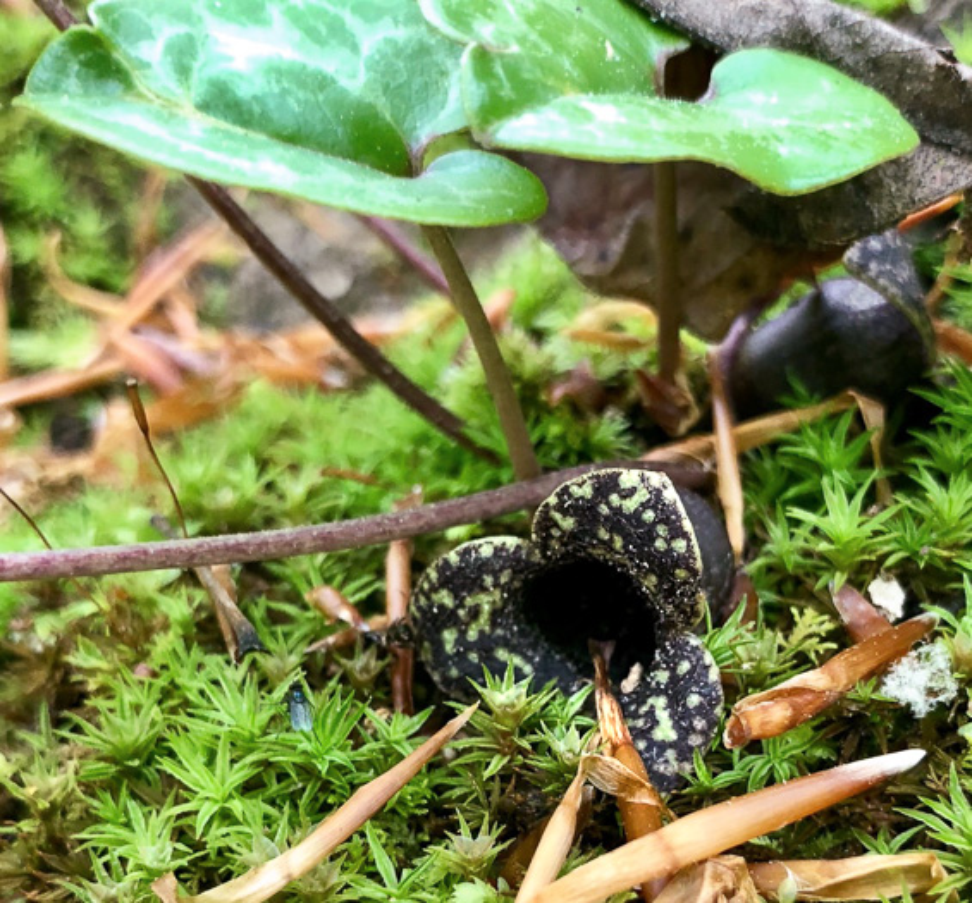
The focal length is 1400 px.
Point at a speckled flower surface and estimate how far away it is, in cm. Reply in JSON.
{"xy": [582, 599], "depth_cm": 12.6}
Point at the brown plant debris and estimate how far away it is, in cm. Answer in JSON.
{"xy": [821, 685], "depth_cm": 11.2}
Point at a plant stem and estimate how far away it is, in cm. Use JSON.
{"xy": [334, 317], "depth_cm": 14.0}
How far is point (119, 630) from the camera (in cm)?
13.1
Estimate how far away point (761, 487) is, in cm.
13.7
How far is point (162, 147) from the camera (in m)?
0.098
